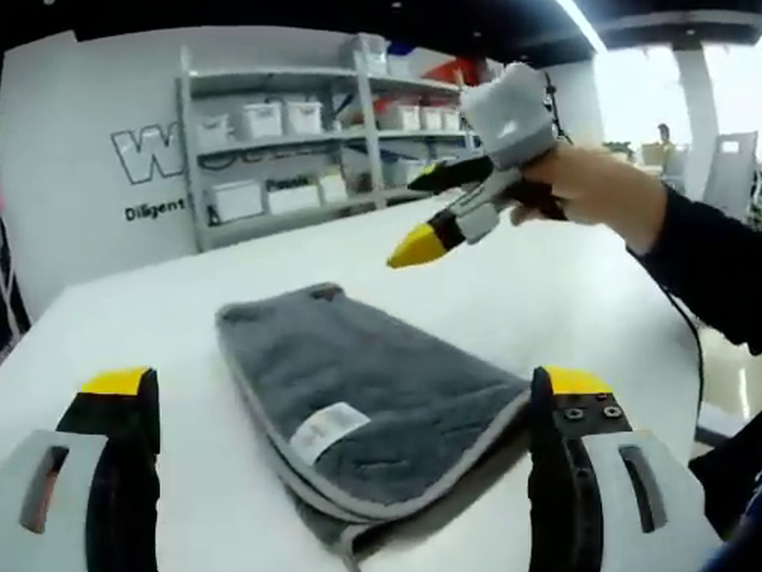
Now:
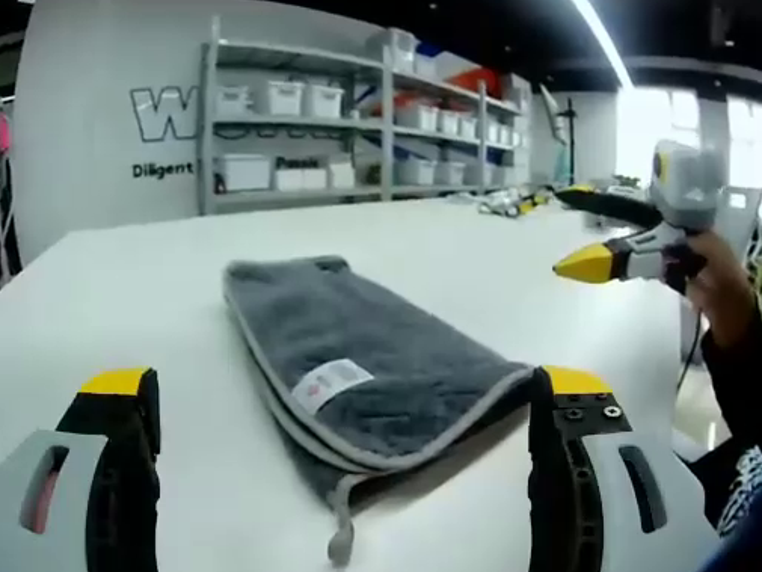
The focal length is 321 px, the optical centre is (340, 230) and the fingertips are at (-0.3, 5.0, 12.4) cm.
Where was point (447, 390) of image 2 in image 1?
[448, 427]
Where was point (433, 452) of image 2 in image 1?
[436, 493]
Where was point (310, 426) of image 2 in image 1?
[308, 478]
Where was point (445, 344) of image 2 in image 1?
[446, 369]
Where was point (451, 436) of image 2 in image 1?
[455, 476]
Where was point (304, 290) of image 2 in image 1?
[296, 327]
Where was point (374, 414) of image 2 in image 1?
[373, 461]
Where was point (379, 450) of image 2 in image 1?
[379, 499]
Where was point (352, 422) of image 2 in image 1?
[350, 471]
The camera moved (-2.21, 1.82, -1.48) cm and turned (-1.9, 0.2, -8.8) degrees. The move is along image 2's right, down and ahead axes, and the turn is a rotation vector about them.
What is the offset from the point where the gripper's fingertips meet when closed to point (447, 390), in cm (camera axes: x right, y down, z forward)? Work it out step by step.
Match in image 1: (448, 427)
Lens distortion: too large to triangulate
Depth by eye ≈ 17.2 cm
Right of the camera ≈ 6.6 cm
Down from the camera ≈ 9.8 cm
Offset = (right, down, depth) − fingertips = (6.6, 9.8, 17.2) − (-0.3, 5.0, 12.4) = (6.9, 4.8, 4.8) cm
Between the fingers? no
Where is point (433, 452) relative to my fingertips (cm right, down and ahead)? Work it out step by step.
Match in image 1: (436, 493)
Lens distortion: too large to triangulate
Depth by eye ≈ 13.5 cm
Right of the camera ≈ 5.0 cm
Down from the camera ≈ 11.8 cm
Offset = (right, down, depth) − fingertips = (5.0, 11.8, 13.5) − (-0.3, 5.0, 12.4) = (5.3, 6.8, 1.1) cm
Between the fingers? no
